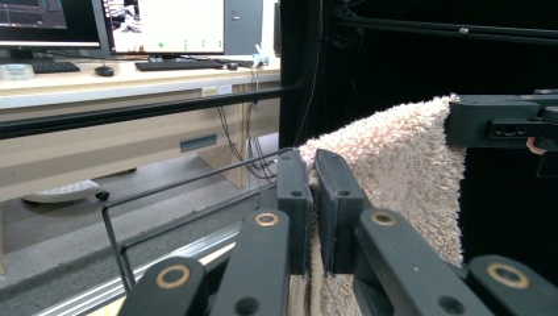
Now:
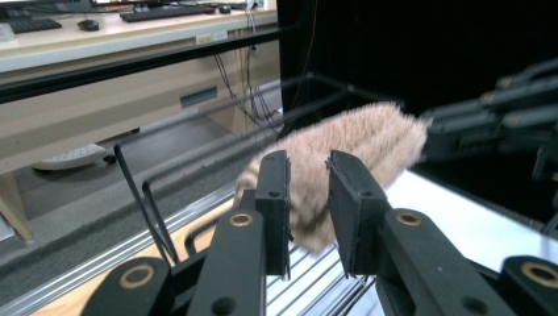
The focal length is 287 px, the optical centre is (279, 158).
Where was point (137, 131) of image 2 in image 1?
[134, 170]
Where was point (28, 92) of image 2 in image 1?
[36, 129]
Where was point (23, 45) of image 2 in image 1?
[40, 85]
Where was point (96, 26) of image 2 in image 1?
[111, 73]
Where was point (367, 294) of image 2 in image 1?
out of view
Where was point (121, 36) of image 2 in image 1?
[133, 83]
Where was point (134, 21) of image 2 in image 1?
[147, 70]
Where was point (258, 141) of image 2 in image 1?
[252, 190]
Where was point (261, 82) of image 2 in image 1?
[260, 133]
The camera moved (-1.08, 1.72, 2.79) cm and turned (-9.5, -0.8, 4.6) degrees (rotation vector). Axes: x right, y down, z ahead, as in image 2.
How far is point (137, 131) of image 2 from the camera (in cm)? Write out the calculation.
Match in image 1: (134, 170)
Lens distortion: small
Corrected for the turn = (134, 170) rotated by (9.5, 0.8, -4.6) degrees = (138, 134)
Disparity in y = 134 - 131 = 3 px, too small to triangulate
Estimated depth ≈ 187.1 cm
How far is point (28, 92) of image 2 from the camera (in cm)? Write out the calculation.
Match in image 1: (36, 129)
Lens distortion: small
Corrected for the turn = (36, 129) rotated by (9.5, 0.8, -4.6) degrees = (33, 100)
Disparity in y = 100 - 92 = 8 px, too small to triangulate
Estimated depth ≈ 73.6 cm
